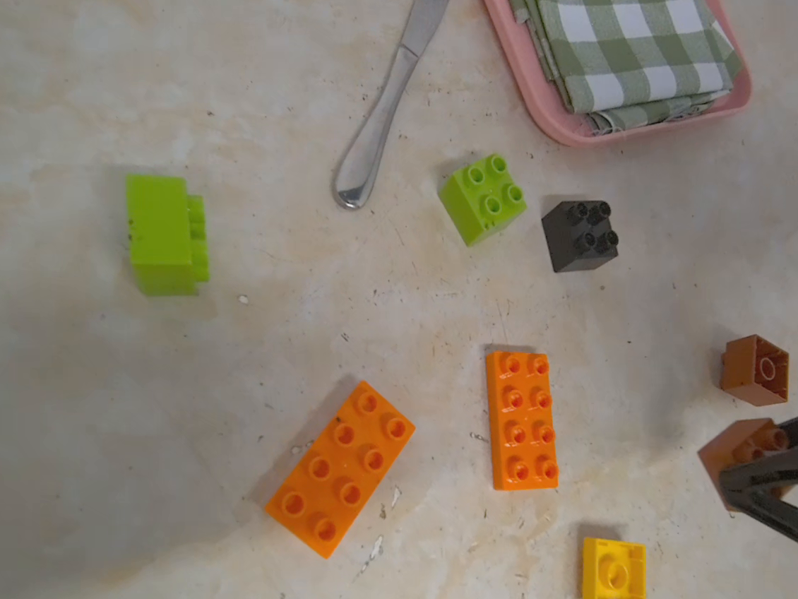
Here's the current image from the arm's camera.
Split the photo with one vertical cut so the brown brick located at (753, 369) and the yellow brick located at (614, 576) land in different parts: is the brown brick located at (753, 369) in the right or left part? Right
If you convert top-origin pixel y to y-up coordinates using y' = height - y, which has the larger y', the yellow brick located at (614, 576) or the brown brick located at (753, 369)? The brown brick
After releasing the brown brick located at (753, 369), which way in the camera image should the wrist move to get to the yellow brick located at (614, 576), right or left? Left
